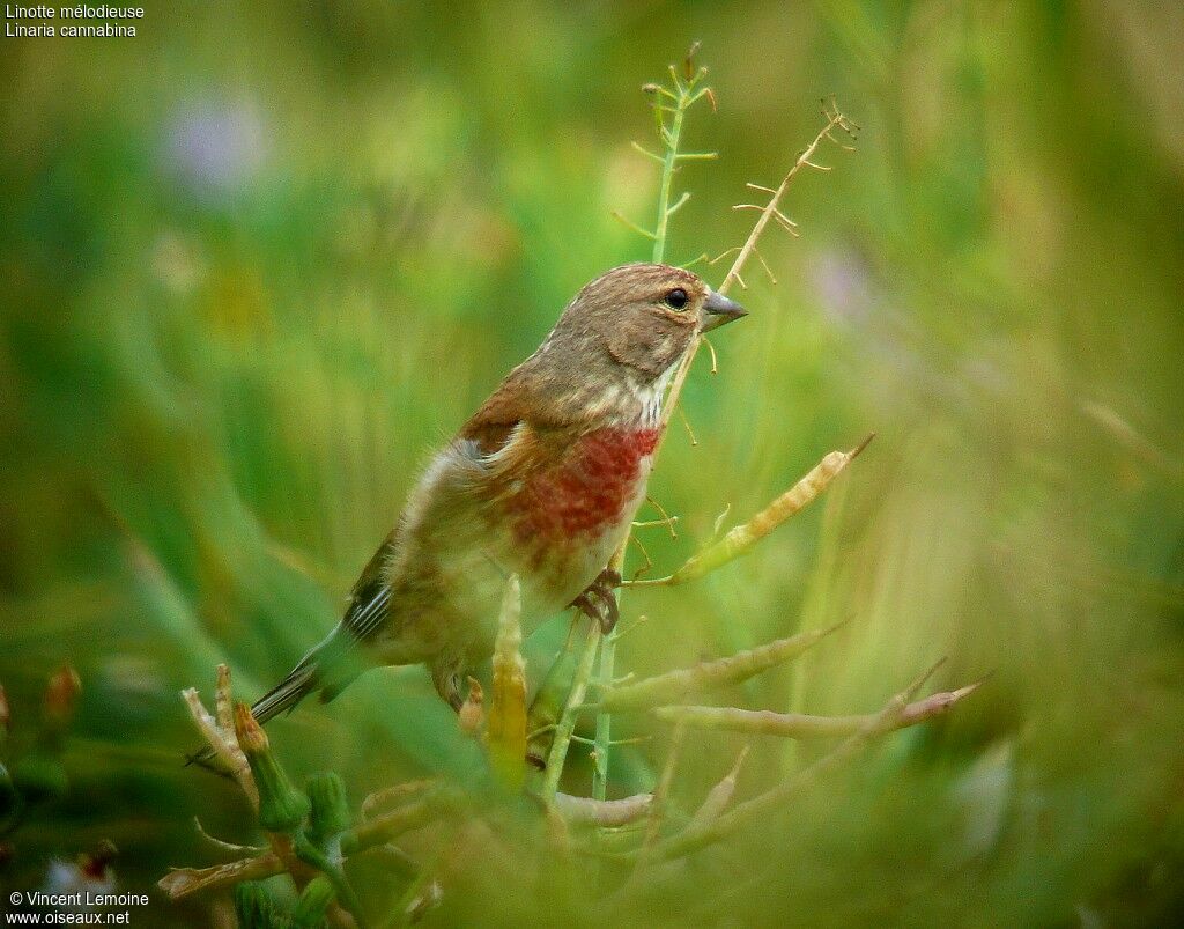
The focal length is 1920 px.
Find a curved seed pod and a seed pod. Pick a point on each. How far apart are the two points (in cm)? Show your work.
Curved seed pod: pixel (805, 720), depth ~ 33.3 cm
Seed pod: pixel (708, 673), depth ~ 33.9 cm
Gap across the image ~ 1.8 cm
Depth gap = 33.9 - 33.3 = 0.6 cm
Distance = sqrt(gap across the image**2 + depth gap**2) = sqrt(1.8**2 + 0.6**2) = 1.9 cm
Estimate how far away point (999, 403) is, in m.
0.447
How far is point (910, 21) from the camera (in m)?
0.493
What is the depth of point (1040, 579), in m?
0.390
